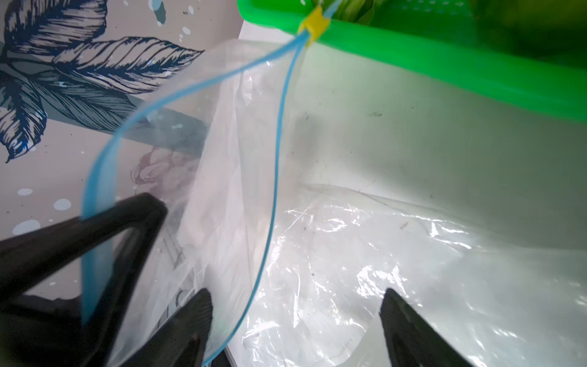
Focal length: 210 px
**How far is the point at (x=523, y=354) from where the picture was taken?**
13.0 cm

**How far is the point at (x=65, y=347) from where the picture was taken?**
8.4 cm

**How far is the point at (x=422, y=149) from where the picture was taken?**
18.3 cm

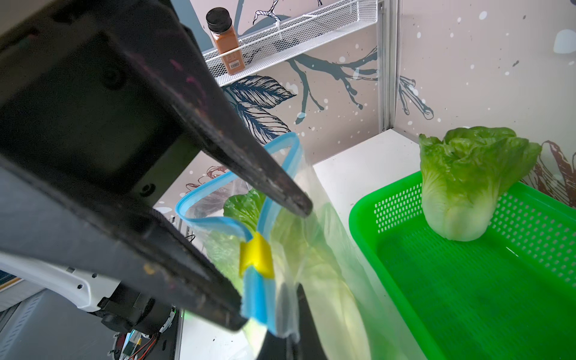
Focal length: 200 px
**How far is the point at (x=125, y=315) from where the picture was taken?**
33.6 cm

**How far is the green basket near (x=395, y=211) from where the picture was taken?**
40.2 cm

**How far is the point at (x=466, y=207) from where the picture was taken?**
31.4 cm

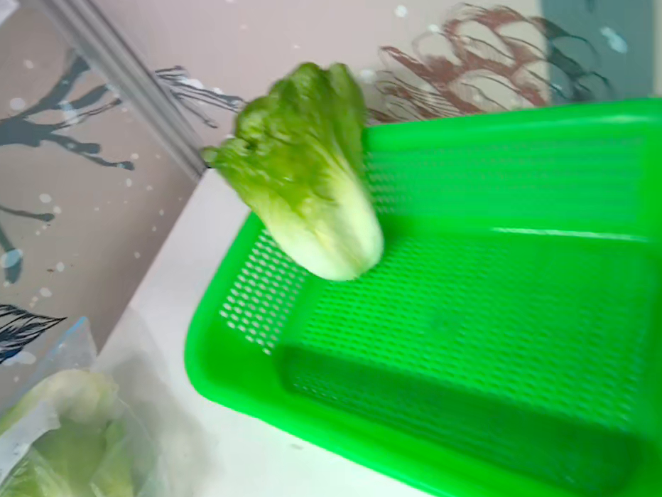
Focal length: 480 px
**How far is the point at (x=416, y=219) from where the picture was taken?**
47.9 cm

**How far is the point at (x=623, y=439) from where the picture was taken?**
30.7 cm

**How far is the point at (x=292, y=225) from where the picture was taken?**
43.2 cm

